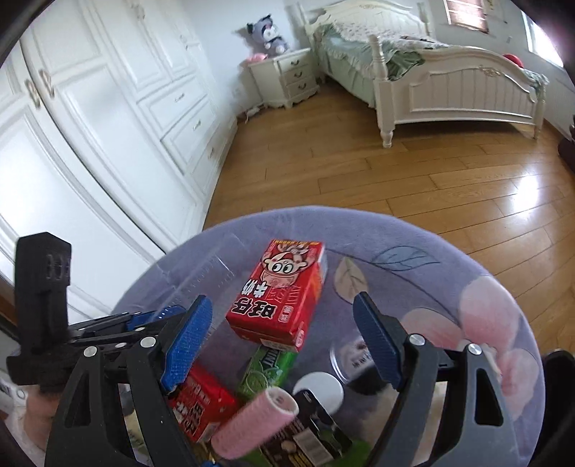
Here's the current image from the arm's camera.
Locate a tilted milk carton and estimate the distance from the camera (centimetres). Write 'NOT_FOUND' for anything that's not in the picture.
NOT_FOUND
